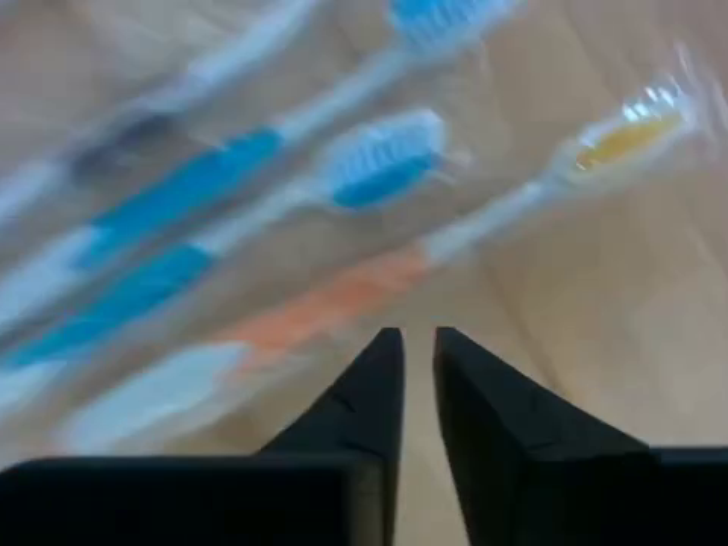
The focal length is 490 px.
### Looking at this photo, what's the depth of the spot at [575, 172]? Measure in metres. Digits only.
0.121

### Depth reading at the spot at [648, 419]? Measure in metres. Digits only.
0.131

### Report the depth value at the orange-handled toothbrush at [351, 288]. Measure in metres. Digits only.
0.127

### From this vantage point, how far off is the spot at [642, 146]? Measure in metres. Digits only.
0.118

### How far is it from the orange-handled toothbrush at [351, 288] over to the spot at [648, 419]? Measure in metres. Digits only.
0.088

